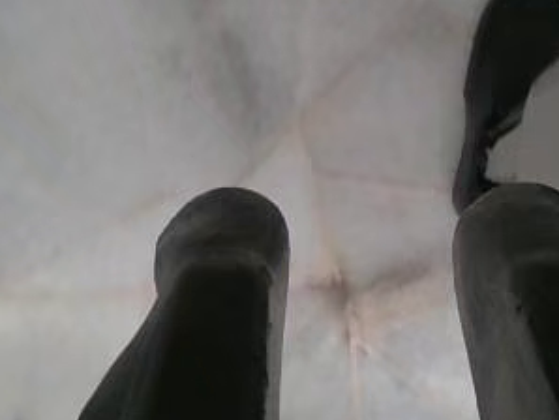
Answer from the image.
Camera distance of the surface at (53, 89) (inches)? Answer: 23.8in
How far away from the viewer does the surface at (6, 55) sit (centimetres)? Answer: 60.2cm
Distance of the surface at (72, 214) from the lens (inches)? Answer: 24.8in
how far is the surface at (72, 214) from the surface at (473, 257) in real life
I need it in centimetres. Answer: 57.0cm
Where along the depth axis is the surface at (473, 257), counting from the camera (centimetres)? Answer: 9.2cm
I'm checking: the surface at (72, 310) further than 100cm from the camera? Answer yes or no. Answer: no
